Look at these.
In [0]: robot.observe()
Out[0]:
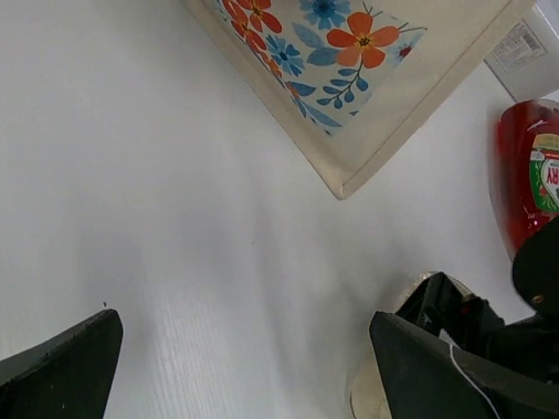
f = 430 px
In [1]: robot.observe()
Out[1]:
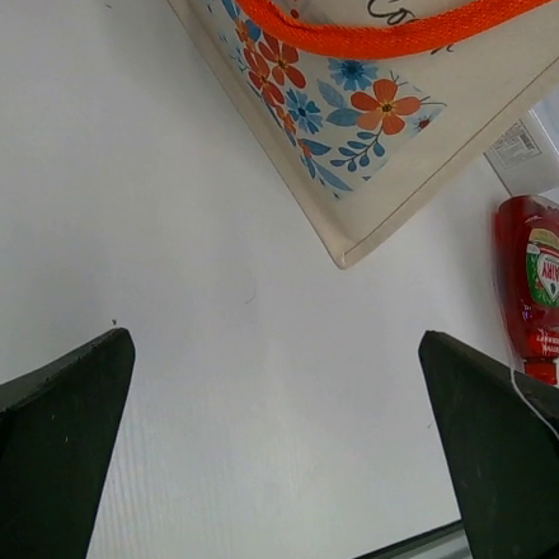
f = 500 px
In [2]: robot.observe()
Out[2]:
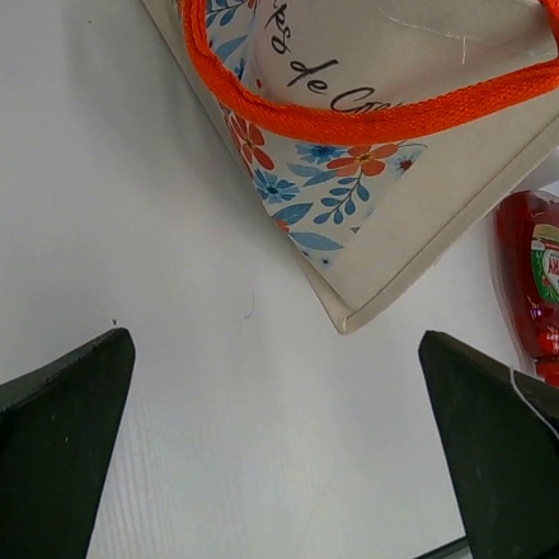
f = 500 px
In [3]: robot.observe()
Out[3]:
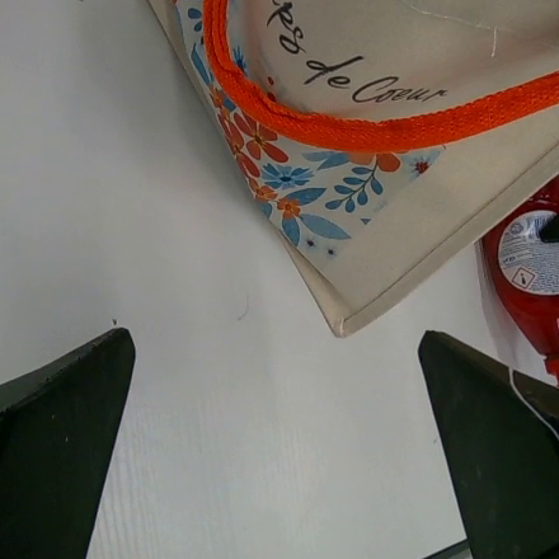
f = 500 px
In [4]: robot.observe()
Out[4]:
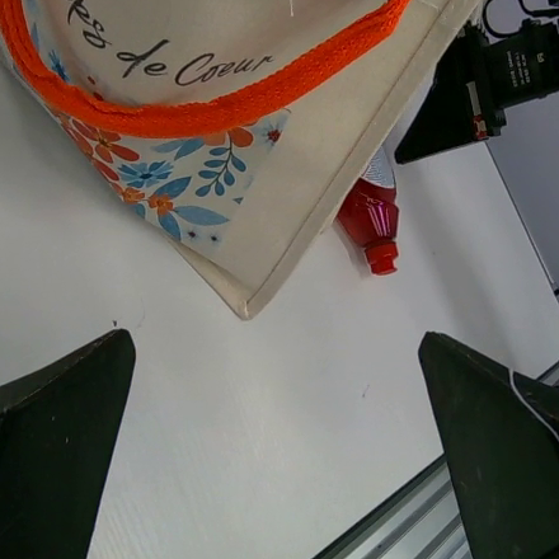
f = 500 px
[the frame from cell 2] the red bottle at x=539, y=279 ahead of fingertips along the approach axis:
24 centimeters.
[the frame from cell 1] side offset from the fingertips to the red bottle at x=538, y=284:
Right: 26 centimeters.
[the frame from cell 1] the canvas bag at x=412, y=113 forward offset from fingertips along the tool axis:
19 centimeters.
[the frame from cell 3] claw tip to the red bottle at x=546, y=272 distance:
41 centimeters.
